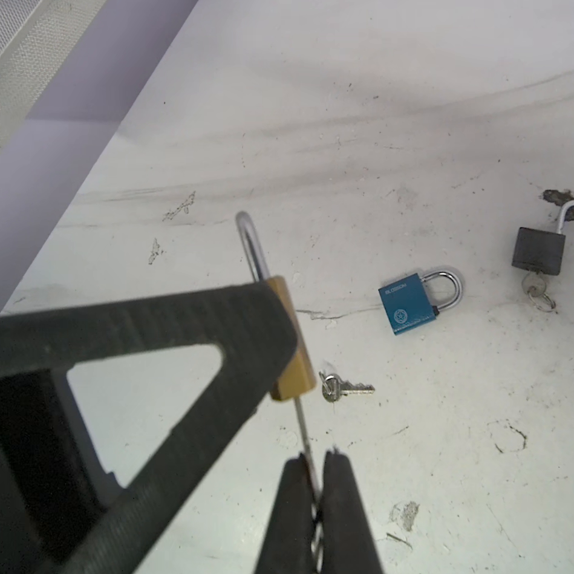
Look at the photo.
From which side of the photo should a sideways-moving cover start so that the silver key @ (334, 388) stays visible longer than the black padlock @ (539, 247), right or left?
Right
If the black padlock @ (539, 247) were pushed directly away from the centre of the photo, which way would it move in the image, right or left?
Right
